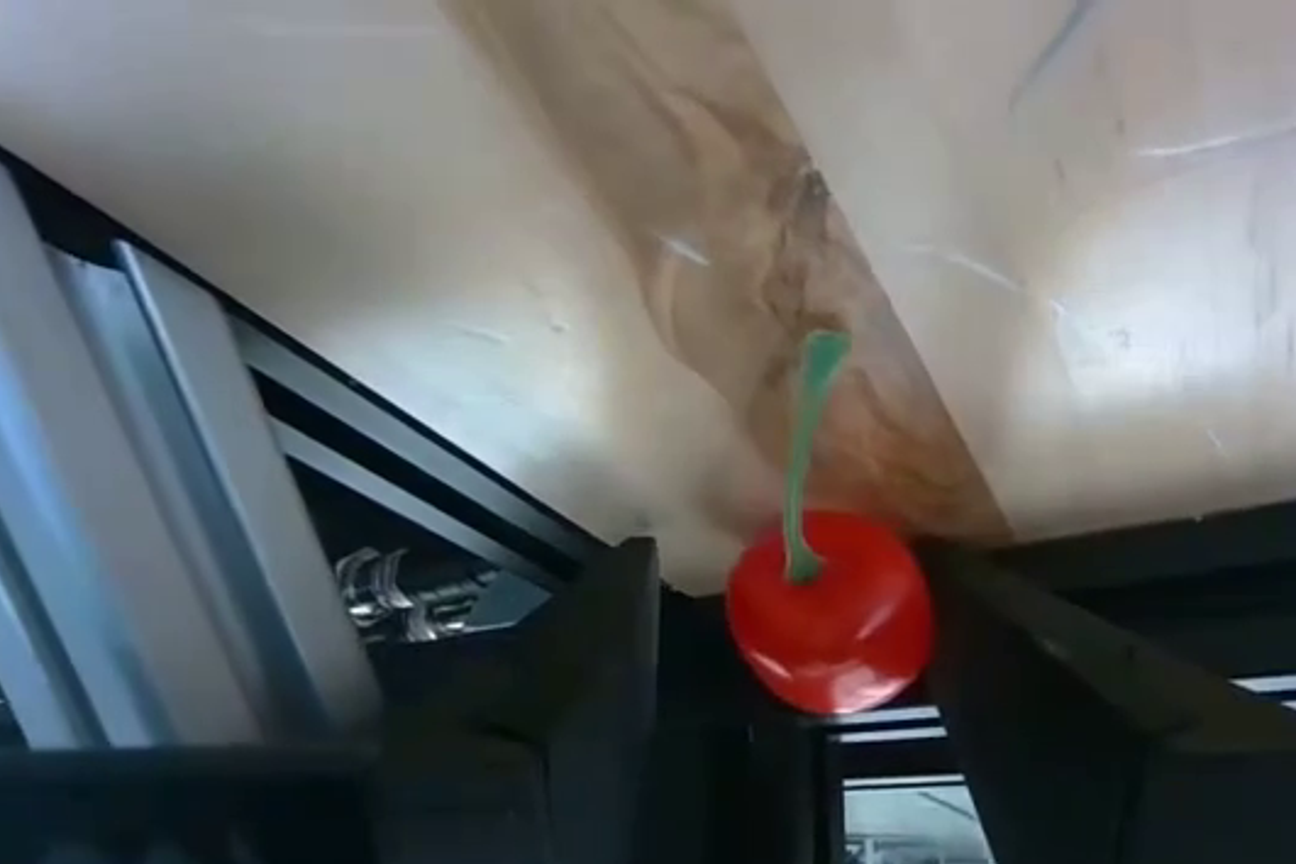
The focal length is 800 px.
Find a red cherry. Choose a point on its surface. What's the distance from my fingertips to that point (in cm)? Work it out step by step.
Where the fingertips would meet: at (808, 571), depth ≈ 10.9 cm
Red cherry: at (828, 611), depth ≈ 9.1 cm
Ahead = object depth - fingertip depth = 9.1 - 10.9 = -1.8 cm
Right of the fingertips ≈ 0.1 cm
Down from the fingertips ≈ 0.2 cm
Total distance = sqrt(ahead^2 + right^2 + down^2) = sqrt((-1.8)^2 + 0.1^2 + 0.2^2) = 1.8 cm
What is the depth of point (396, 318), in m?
0.074
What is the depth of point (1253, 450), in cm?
8.8
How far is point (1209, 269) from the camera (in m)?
0.065
